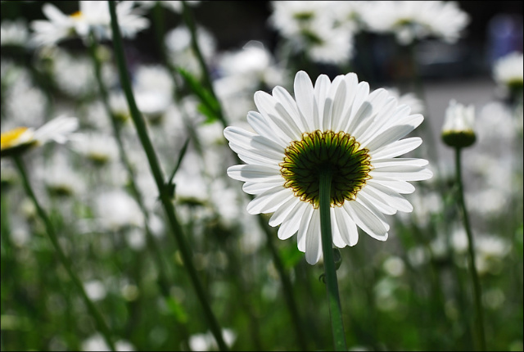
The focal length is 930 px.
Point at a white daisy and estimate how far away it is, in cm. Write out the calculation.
Position in the image: (322, 146)
Endpoints: (239, 156), (427, 163)
Span in the image = √((427 - 239)² + (163 - 156)²) = 188 px
Physical span ≈ 4.3 cm
Distance from the camera = focal length × physical span / span in the image = 930 × 4.3 / 188 = 21.3 cm
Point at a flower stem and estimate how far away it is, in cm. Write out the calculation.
Position in the image: (128, 170)
Endpoints: (89, 35), (168, 298)
Span in the image = √((168 - 89)² + (298 - 35)²) = 275 px
Physical span ≈ 10.8 cm
Distance from the camera = focal length × physical span / span in the image = 930 × 10.8 / 275 = 36.5 cm
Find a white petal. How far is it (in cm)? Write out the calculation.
Position in the image: (304, 97)
Endpoints: (300, 71), (310, 131)
Span in the image = √((310 - 300)² + (131 - 71)²) = 61 px
Physical span ≈ 1.3 cm
Distance from the camera = focal length × physical span / span in the image = 930 × 1.3 / 61 = 19.8 cm
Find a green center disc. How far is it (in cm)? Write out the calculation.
Position in the image: (326, 160)
Endpoints: (280, 166), (371, 167)
Span in the image = √((371 - 280)² + (167 - 166)²) = 91 px
Physical span ≈ 2.1 cm
Distance from the camera = focal length × physical span / span in the image = 930 × 2.1 / 91 = 21.5 cm
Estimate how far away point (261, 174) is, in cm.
21.4
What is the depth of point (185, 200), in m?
0.433
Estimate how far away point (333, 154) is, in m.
0.215
